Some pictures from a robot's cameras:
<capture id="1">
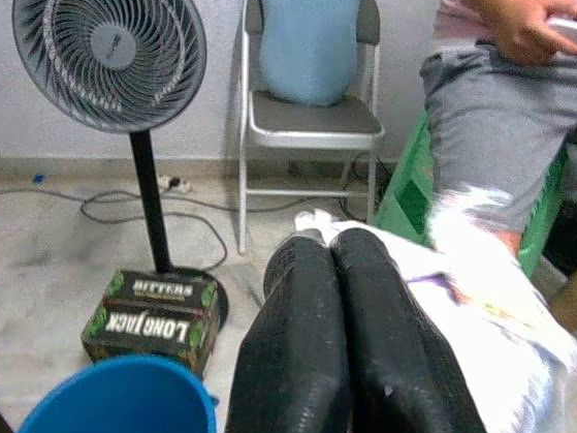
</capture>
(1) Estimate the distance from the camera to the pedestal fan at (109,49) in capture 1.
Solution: 62.5 cm.
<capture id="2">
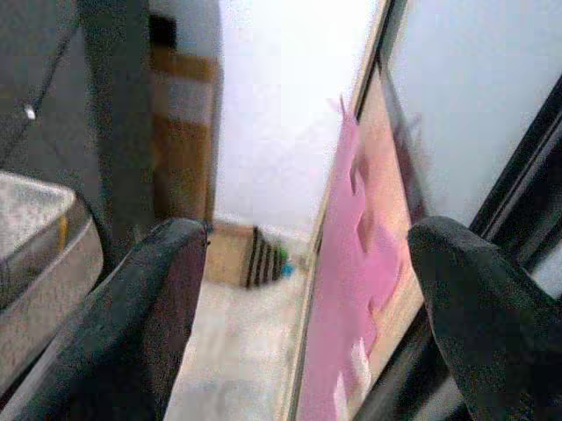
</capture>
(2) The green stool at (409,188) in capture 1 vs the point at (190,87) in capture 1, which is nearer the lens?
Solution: The point at (190,87) in capture 1.
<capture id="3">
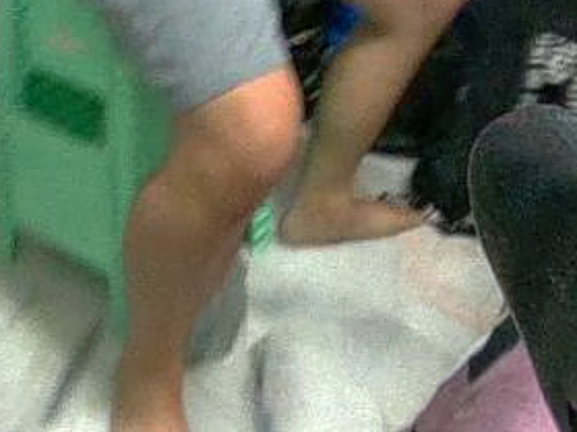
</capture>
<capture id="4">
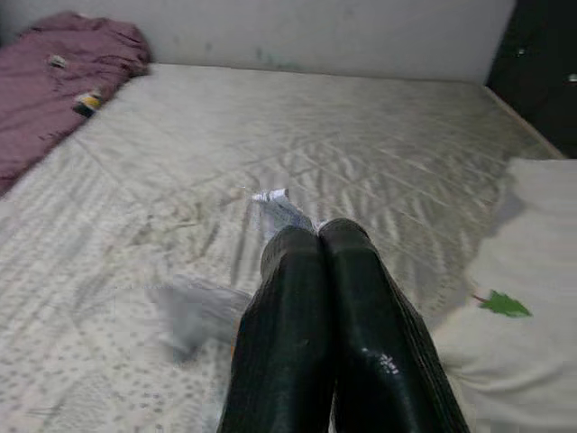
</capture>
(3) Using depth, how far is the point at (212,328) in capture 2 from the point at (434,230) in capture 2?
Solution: 98.3 cm.
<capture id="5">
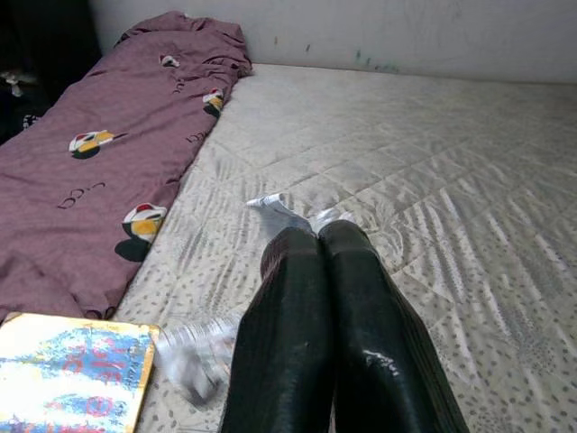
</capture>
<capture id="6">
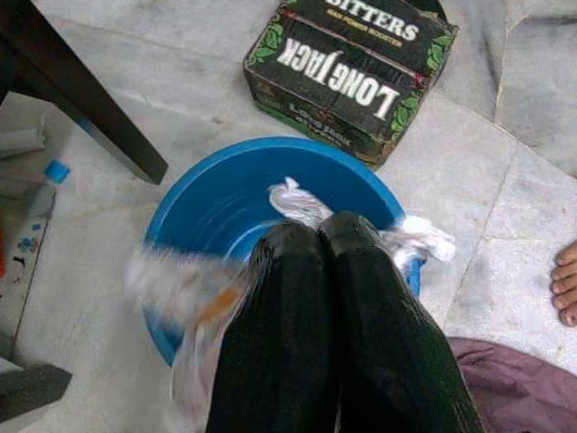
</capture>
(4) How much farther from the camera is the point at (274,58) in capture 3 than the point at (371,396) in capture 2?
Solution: 49.4 cm.
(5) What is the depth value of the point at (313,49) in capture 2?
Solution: 92.1 cm.
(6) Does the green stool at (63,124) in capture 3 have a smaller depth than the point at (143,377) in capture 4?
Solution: No.
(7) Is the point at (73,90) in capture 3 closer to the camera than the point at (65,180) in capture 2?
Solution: No.
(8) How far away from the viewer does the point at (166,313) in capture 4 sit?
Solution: 52.5 cm.
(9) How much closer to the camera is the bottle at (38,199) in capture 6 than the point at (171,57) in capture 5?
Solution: 47.7 cm.
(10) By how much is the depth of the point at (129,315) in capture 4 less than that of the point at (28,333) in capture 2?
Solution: 9.7 cm.
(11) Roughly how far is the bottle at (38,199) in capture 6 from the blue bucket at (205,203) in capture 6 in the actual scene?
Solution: 35.2 cm.
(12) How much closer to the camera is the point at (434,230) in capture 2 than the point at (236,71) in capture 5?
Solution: 109.8 cm.
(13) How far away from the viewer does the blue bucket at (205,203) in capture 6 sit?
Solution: 49.0 cm.
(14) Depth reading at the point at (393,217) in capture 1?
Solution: 104.4 cm.
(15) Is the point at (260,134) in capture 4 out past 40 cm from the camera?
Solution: Yes.
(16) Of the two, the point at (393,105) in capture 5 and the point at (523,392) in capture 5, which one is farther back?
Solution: The point at (393,105) in capture 5.
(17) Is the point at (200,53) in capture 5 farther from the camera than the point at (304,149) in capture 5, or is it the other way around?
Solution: The point at (200,53) in capture 5.
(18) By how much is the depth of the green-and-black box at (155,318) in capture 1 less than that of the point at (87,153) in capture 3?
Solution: 15.9 cm.
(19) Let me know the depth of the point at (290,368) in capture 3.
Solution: 117.5 cm.
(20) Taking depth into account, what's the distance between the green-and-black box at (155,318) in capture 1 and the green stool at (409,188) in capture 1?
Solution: 63.9 cm.
